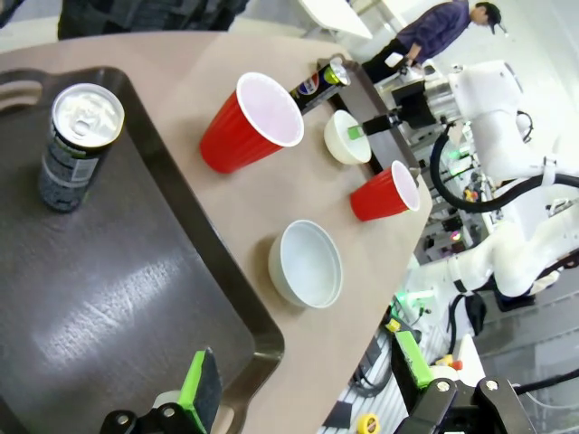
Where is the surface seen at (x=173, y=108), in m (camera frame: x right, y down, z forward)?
(-0.146, -0.144, 0.379)

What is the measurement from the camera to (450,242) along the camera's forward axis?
2293 millimetres

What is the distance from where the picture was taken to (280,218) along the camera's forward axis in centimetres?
45.6

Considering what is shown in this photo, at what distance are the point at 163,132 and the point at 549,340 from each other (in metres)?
3.566

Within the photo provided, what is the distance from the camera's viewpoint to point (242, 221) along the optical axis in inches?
15.84

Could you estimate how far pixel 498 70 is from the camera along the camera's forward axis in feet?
1.374

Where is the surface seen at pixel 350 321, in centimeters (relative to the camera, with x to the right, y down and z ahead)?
(9.5, 15.4, 48.8)

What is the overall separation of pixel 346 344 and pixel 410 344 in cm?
37.9

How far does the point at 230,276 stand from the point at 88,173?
18.5 cm

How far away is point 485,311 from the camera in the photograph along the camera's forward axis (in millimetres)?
2221

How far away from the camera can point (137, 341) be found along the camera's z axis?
256 mm

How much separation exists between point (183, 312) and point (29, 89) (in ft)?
0.920

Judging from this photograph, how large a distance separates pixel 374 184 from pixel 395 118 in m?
0.132

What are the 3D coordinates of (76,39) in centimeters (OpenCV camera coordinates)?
(-25.9, -22.3, 29.4)

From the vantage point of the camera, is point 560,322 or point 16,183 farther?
point 560,322

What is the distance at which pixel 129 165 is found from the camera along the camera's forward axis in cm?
30.9

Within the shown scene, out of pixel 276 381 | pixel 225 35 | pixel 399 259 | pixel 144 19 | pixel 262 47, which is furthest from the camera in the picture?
pixel 399 259

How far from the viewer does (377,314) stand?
551mm

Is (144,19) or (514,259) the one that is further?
(514,259)

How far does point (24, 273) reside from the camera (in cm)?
20.2

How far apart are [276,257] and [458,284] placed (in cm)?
69.5

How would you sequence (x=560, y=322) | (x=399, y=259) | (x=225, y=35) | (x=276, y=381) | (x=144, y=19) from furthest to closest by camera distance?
(x=560, y=322)
(x=399, y=259)
(x=225, y=35)
(x=144, y=19)
(x=276, y=381)
